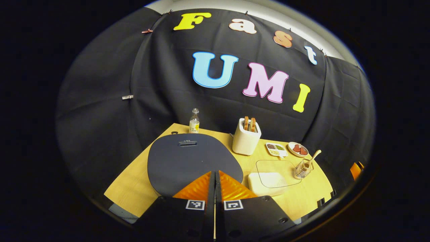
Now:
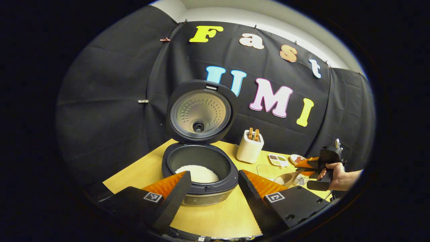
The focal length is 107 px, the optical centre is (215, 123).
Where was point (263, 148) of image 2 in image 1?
[260, 138]
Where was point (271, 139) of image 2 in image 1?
[267, 126]
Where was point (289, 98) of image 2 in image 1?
[285, 84]
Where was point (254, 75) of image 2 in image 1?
[246, 59]
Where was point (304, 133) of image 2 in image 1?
[301, 119]
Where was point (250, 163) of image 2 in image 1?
[248, 155]
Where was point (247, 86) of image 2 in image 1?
[239, 71]
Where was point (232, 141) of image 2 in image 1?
[226, 130]
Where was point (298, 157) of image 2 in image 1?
[296, 145]
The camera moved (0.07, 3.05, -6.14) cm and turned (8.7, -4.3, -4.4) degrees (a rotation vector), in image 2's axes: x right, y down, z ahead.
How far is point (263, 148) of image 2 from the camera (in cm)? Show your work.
Same point in image 1: (260, 138)
Lens distortion: too large to triangulate
Estimated depth ~ 86.0 cm
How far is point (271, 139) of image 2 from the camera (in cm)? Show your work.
Same point in image 1: (267, 126)
Lens distortion: too large to triangulate
Estimated depth ~ 83.1 cm
